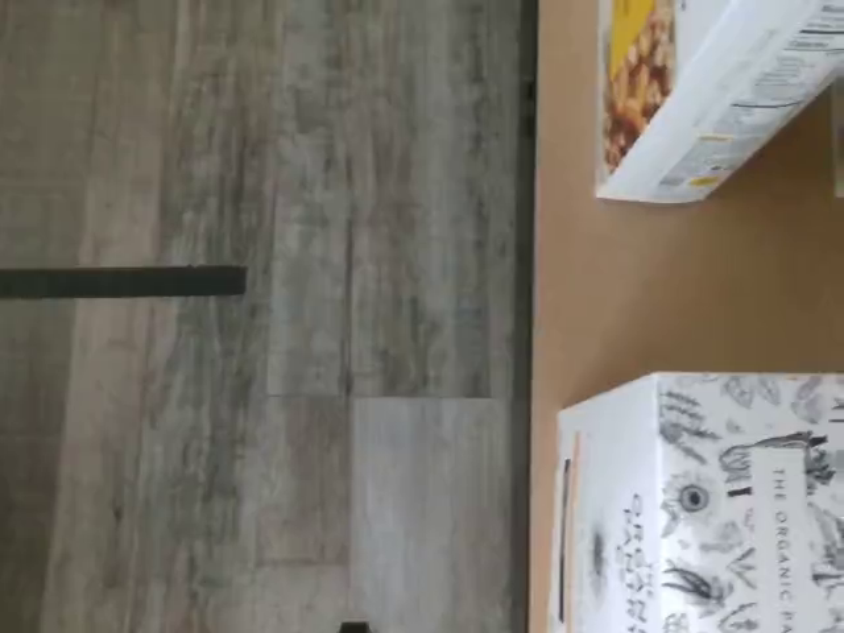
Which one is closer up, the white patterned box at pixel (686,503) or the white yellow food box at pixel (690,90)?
white patterned box
